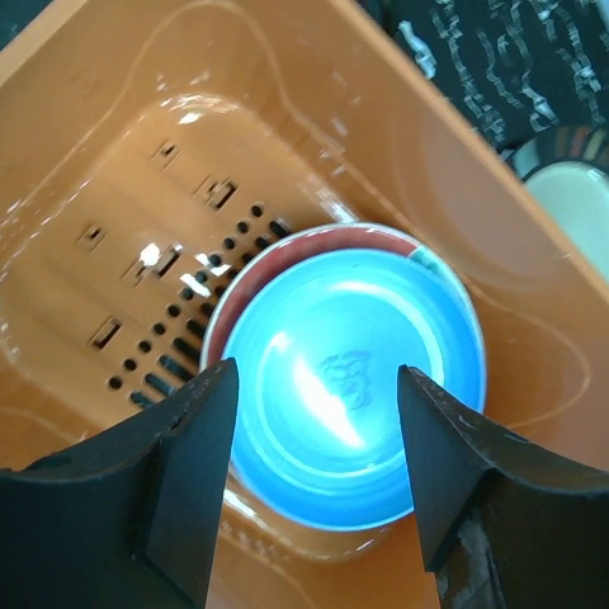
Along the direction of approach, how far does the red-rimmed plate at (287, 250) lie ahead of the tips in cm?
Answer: 17.0 cm
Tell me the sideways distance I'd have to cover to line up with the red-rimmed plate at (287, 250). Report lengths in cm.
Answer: Left 2.6 cm
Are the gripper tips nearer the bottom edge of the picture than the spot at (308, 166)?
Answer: Yes
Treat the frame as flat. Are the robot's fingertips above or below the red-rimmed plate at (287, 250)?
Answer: Below
